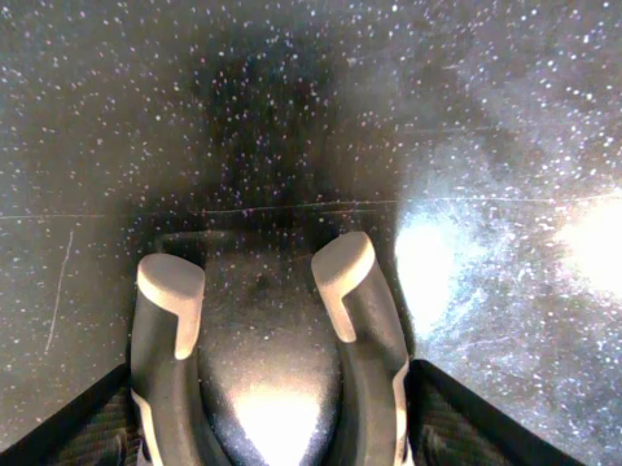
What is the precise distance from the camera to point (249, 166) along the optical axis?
7.6 cm

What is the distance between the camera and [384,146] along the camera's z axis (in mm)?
79

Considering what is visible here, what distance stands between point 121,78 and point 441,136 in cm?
5.8

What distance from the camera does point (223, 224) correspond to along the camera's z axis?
0.08 meters

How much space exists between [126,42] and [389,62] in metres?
0.04

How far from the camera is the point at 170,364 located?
0.263ft

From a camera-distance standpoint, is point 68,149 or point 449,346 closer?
point 68,149

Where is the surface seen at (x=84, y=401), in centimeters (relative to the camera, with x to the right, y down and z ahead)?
(-4.2, 3.2, 7.4)

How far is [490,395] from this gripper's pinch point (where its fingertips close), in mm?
52

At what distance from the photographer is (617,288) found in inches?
3.78

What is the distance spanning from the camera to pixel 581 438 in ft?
0.36

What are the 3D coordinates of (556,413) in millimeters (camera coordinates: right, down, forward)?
(58, 43, 106)

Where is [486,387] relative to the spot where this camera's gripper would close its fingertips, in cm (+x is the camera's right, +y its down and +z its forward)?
(5.1, -0.1, 0.5)

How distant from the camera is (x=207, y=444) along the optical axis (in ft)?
0.29

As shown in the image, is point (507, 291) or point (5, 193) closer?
point (5, 193)

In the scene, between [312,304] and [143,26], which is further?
[312,304]

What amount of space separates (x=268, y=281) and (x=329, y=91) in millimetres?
38

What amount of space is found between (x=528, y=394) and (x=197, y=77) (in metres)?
0.10

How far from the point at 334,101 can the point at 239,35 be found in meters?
0.02

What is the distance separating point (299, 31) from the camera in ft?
0.23

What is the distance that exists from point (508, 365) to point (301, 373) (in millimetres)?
47

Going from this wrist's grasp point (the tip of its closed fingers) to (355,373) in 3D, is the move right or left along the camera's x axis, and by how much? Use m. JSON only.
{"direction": "right", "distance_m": 0.020}

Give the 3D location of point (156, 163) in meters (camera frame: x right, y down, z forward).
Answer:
(-0.028, -0.013, 0.074)

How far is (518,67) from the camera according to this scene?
0.08 metres
